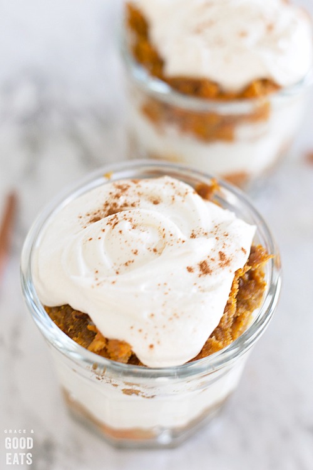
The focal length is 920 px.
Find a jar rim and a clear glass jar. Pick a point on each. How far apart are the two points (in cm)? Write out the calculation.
Jar rim: pixel (144, 370), depth ≈ 29.0 cm
Clear glass jar: pixel (136, 386), depth ≈ 29.7 cm
Offset in the image plane ≈ 0.7 cm
Depth offset = 29.7 − 29.0 = 0.7 cm
Straight-line distance = √(offset in the image plane² + depth offset²) = √(0.7² + 0.7²) = 1.0 cm
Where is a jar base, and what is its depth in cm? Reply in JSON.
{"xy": [139, 433], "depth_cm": 34.1}
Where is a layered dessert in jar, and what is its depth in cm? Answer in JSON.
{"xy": [149, 298], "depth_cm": 29.0}
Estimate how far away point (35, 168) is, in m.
0.450
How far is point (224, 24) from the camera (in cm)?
40.0
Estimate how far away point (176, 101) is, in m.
0.394
